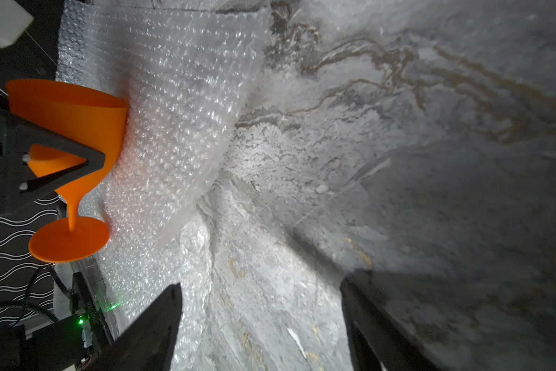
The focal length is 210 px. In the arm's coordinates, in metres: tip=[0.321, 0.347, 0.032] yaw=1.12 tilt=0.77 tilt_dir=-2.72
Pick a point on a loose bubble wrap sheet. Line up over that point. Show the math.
Loose bubble wrap sheet: pixel (172, 104)
Where the gripper would land: (292, 278)
Gap right in the image ~ -0.105 m
Gap up in the image ~ 0.104 m
Image right, in the arm's axes = (cos(yaw), sin(yaw)) = (cos(1.12), sin(1.12)) = (0.436, 0.900)
Image up, in the arm's axes = (-sin(yaw), cos(yaw)) = (-0.900, 0.436)
Move = gap right * image right + gap up * image up = -0.105 * (0.436, 0.900) + 0.104 * (-0.900, 0.436) = (-0.139, -0.049) m
Goal = tip + move = (0.321, 0.347) + (-0.139, -0.049) = (0.182, 0.298) m
Distance to move = sqrt((-0.139)**2 + (-0.049)**2) = 0.147 m
Lined up already (within 0.02 m)? 0.147 >= 0.02, so no
